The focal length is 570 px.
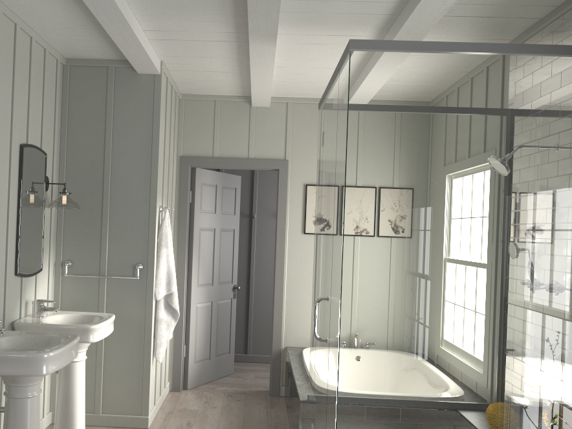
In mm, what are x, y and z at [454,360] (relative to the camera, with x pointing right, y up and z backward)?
(711, -618, -2481)

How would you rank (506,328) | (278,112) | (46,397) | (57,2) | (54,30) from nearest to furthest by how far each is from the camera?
(506,328) → (57,2) → (54,30) → (46,397) → (278,112)

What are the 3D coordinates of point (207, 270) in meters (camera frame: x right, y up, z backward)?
(-0.77, -0.55, -5.55)

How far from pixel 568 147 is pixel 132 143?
2.94 meters

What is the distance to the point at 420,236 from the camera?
2.49 m

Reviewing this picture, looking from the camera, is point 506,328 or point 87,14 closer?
point 506,328

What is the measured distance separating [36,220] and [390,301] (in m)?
2.52

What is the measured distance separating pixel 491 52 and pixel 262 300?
458 cm

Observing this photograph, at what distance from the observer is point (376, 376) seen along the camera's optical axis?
246cm

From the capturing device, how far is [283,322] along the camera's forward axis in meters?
5.31

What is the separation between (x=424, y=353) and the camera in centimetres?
248

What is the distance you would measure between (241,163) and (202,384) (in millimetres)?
2188

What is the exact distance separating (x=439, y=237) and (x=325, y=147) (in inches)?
39.8

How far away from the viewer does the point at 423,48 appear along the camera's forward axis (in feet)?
8.18

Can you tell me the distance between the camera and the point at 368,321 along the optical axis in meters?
2.47

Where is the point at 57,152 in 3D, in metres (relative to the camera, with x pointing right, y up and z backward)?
(-1.72, 0.47, -4.18)

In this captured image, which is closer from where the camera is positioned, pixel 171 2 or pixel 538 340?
pixel 538 340

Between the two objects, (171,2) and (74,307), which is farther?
(74,307)

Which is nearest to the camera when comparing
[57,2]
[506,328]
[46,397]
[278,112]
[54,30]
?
[506,328]

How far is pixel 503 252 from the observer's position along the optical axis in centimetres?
250

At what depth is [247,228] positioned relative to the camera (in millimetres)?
6631

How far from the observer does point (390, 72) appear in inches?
98.5

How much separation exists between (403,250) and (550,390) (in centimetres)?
85
